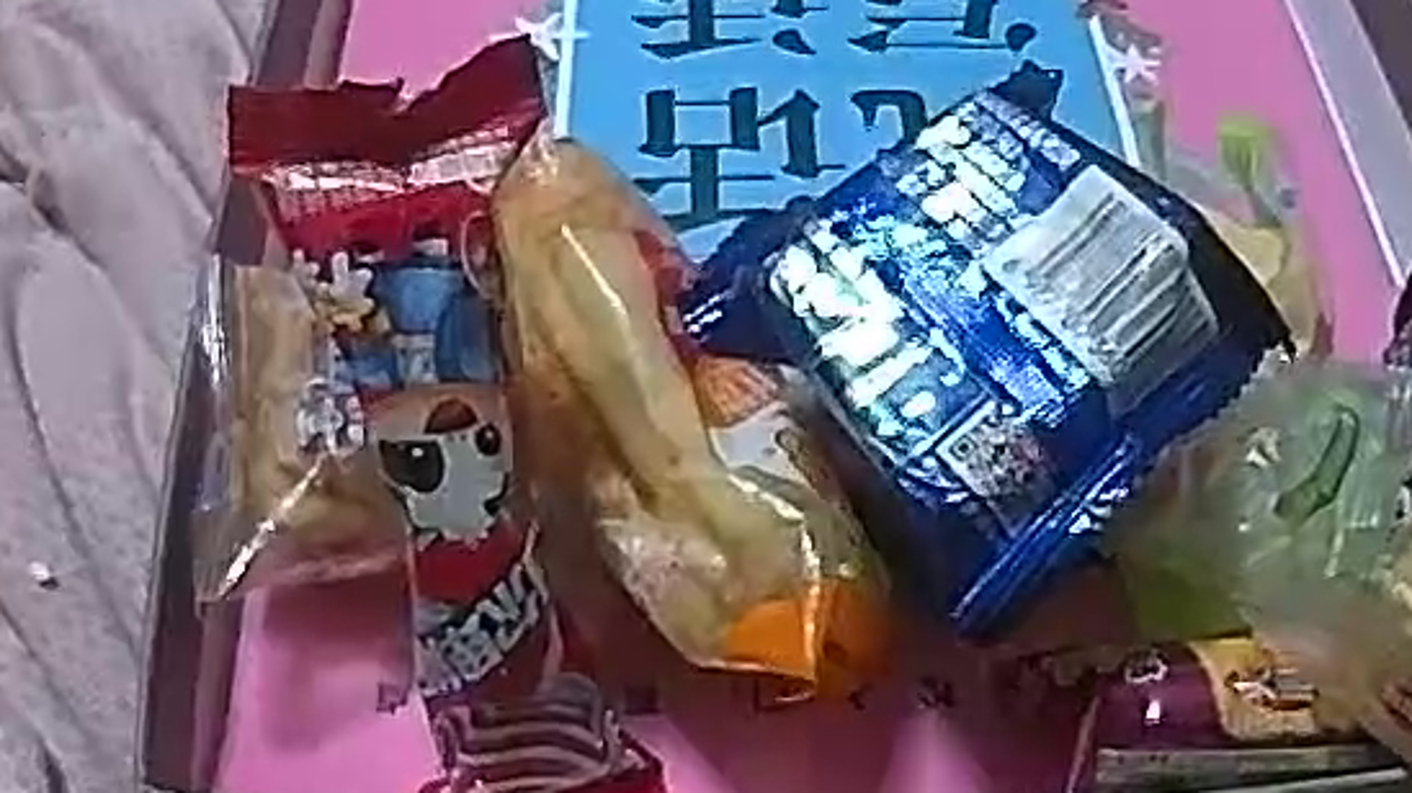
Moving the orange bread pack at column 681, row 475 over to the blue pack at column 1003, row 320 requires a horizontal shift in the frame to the right.
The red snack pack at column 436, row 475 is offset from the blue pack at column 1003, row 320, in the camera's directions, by 7 cm to the left, 2 cm down and 2 cm back.
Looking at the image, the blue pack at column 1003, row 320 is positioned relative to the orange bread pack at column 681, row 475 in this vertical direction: up.
